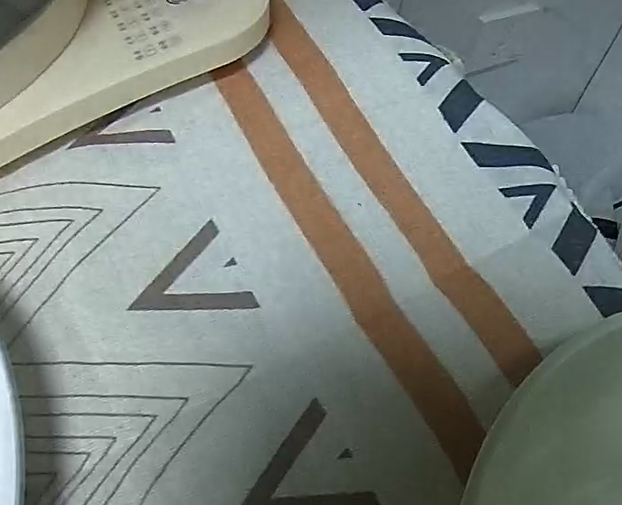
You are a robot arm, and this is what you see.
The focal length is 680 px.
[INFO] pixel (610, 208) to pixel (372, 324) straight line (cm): 63
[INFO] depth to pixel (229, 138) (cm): 27
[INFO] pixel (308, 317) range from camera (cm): 23
